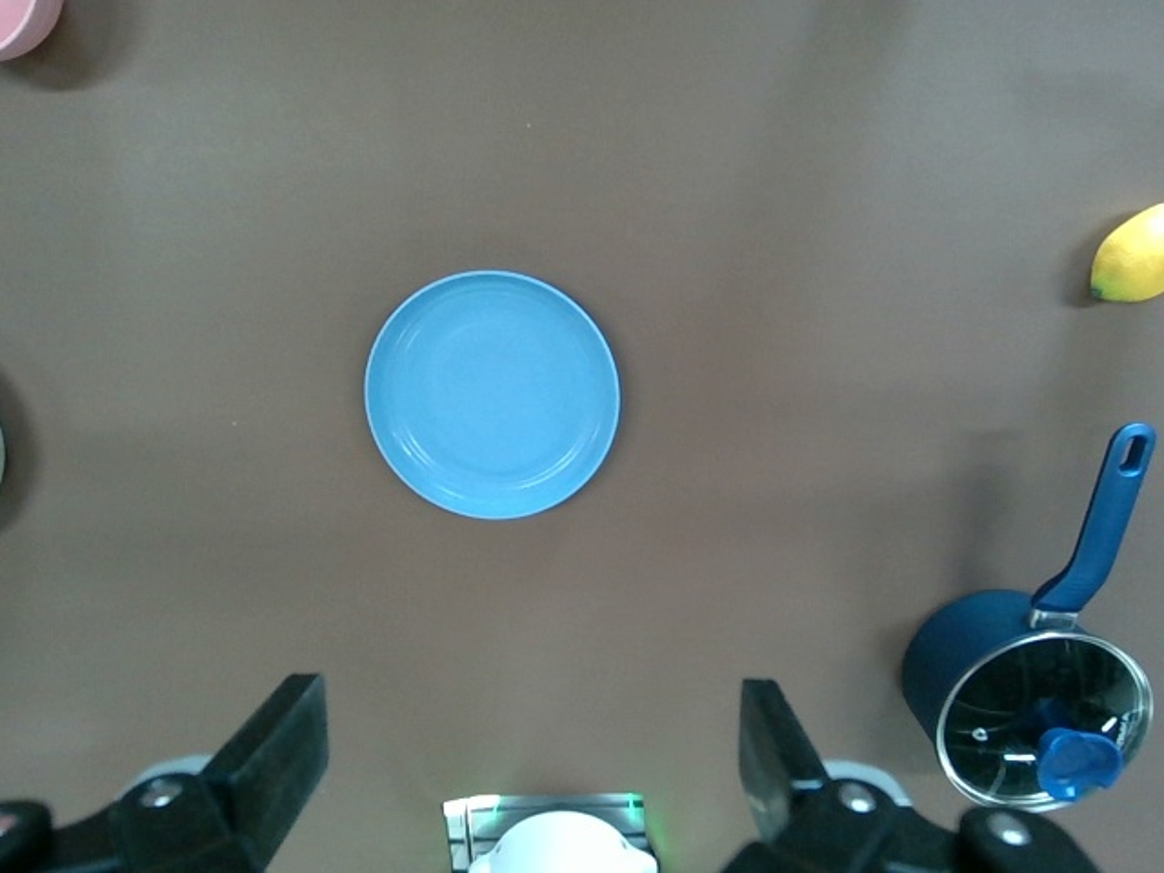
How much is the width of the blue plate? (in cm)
I'd estimate 20.2 cm.
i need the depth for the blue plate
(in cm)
Roughly 56.5 cm.
